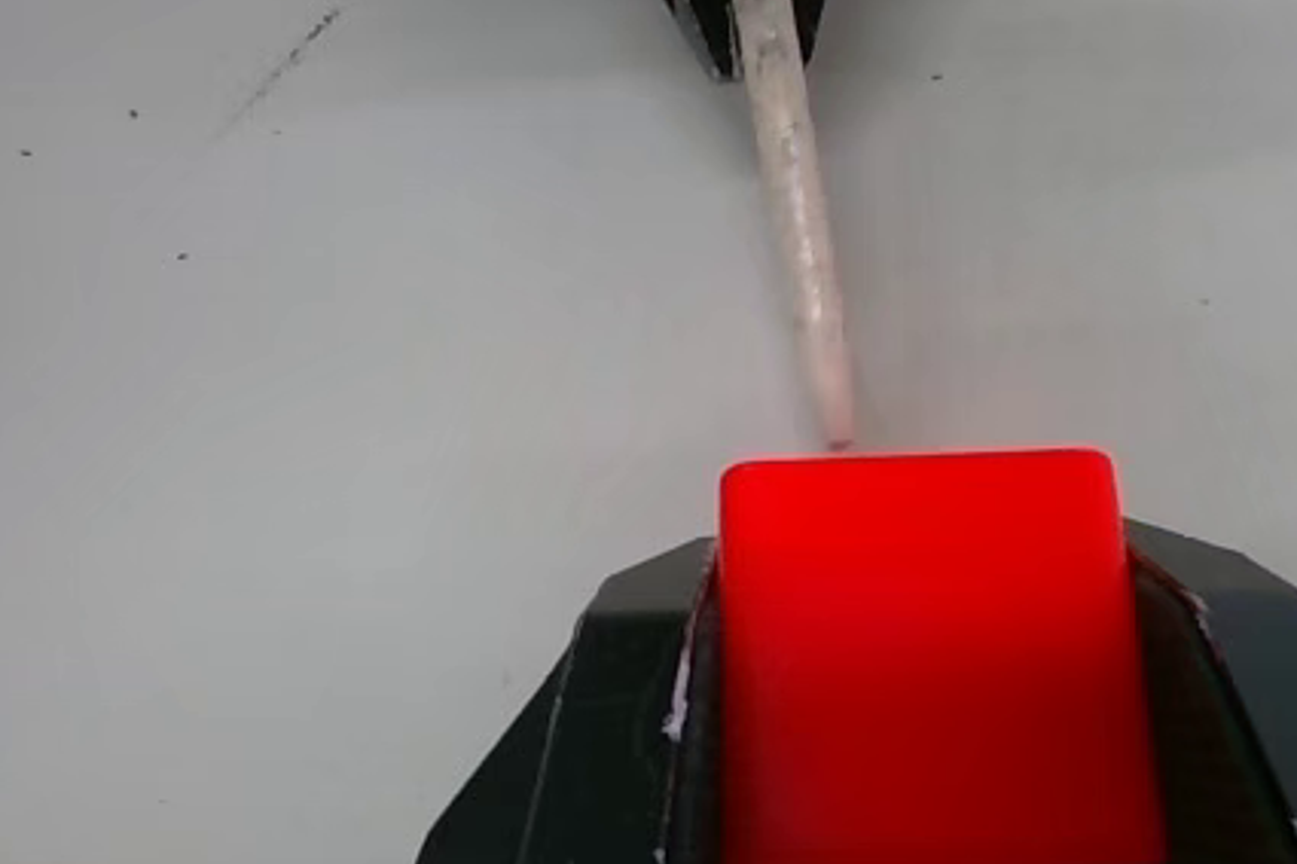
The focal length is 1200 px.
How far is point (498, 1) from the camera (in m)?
0.129
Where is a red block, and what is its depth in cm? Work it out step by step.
Pixel: (932, 688)
Endpoints: (724, 675), (1139, 659)
Size in pixels = sqrt((1139 - 724)^2 + (675 - 659)^2) = 415 px
True size ≈ 2.8 cm
Distance from the camera = focal length * true size / size in pixels = 1200 * 2.8 / 415 = 8.1 cm
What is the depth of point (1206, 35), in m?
0.126
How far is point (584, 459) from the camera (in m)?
0.107
